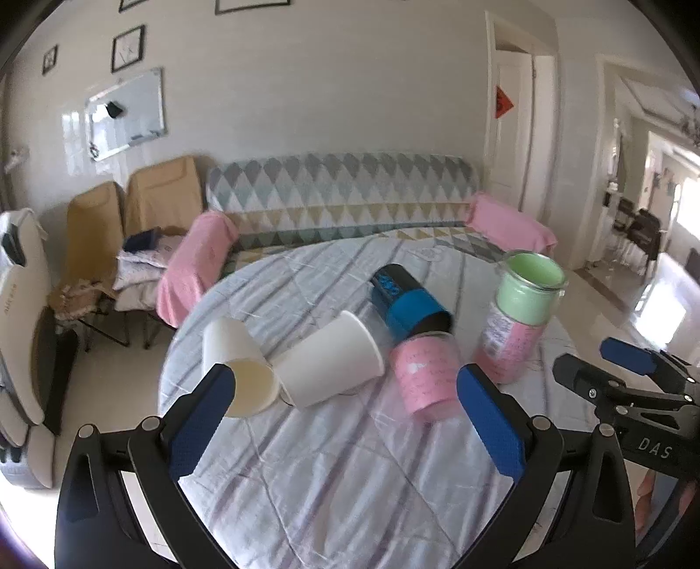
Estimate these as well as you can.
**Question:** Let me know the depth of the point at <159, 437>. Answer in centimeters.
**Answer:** 5.7

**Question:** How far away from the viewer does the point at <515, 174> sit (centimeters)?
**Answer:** 215.9

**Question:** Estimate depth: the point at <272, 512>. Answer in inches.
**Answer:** 5.8

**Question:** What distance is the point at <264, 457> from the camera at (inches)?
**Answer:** 7.4

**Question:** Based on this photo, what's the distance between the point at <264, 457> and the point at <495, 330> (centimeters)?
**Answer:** 23.9

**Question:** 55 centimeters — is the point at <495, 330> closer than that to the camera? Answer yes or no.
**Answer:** yes

